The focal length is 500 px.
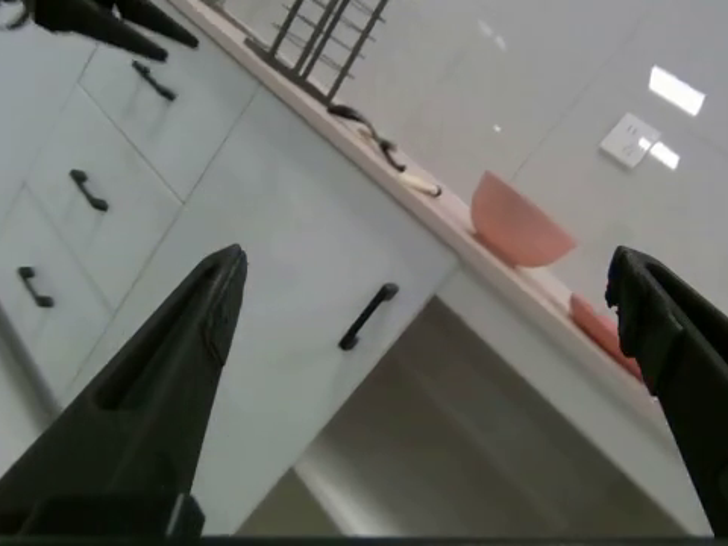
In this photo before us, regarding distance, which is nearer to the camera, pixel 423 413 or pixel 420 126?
pixel 423 413

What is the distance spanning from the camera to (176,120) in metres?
0.795

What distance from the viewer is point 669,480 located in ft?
1.369

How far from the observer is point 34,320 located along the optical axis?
3.177ft

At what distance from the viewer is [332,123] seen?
62.6cm

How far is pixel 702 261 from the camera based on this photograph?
2.983ft

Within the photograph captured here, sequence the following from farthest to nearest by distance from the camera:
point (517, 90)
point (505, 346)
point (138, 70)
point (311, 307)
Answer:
point (517, 90)
point (138, 70)
point (311, 307)
point (505, 346)

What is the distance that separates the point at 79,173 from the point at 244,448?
581mm

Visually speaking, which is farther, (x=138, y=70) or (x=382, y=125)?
(x=382, y=125)

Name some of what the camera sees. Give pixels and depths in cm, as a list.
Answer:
- bowl [522, 220]: 53.7 cm

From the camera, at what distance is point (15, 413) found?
0.919 meters

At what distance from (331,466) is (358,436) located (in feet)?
0.291

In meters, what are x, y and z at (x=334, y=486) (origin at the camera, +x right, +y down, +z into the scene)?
(-0.038, 0.270, 0.628)

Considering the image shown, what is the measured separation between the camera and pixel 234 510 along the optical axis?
682 mm

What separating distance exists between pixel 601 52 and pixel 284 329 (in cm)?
90.6

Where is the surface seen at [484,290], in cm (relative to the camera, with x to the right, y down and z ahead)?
(12.6, 1.9, 51.6)

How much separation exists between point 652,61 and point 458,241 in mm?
782

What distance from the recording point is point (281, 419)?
2.130 ft
